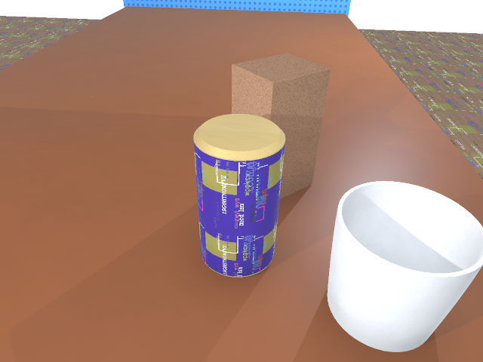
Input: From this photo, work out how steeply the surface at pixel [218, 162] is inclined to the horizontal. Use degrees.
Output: 90
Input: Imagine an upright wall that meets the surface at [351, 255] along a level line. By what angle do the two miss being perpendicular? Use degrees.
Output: 88
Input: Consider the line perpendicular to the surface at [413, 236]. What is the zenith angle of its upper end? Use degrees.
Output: 86
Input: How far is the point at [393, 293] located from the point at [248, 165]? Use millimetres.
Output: 117
